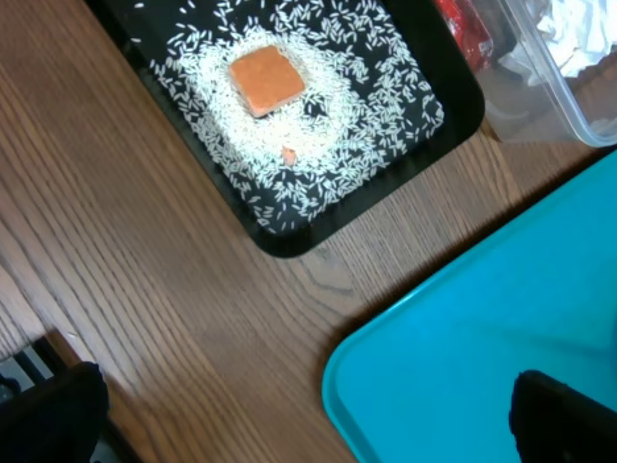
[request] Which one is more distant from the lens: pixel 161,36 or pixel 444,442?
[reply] Pixel 444,442.
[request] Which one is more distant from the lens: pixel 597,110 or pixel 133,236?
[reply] Pixel 597,110.
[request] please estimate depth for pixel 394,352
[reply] That's 0.345 m.
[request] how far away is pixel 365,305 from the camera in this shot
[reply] Its depth is about 0.338 m.
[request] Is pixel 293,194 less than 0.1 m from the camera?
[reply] No.
